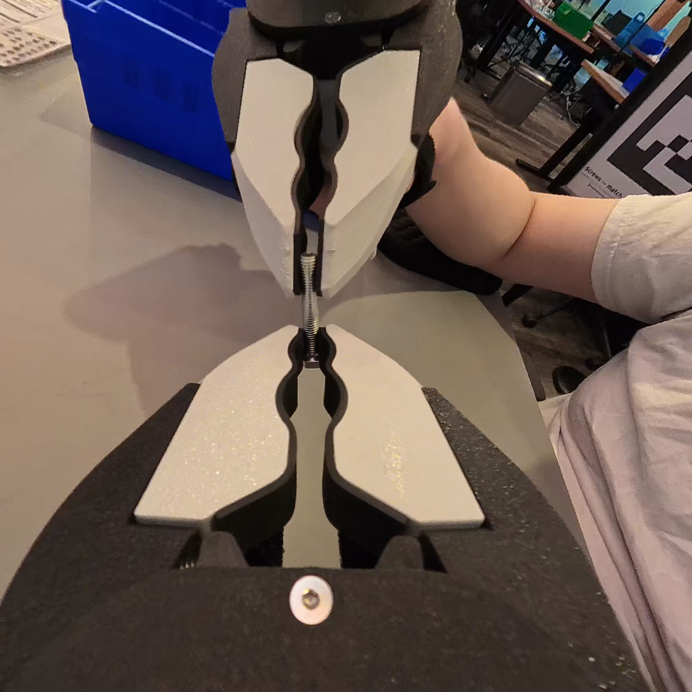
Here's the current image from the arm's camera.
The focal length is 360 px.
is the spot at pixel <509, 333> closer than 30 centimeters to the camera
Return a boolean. False
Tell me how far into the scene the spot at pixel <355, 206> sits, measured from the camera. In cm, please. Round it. Depth: 11 centimeters.
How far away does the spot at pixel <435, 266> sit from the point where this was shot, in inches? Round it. It's about 16 inches away.
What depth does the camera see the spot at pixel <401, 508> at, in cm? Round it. It's about 7 centimeters away.
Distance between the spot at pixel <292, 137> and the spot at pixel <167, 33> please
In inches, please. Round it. Close to 9 inches.
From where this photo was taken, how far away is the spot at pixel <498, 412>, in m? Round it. Approximately 0.35 meters.
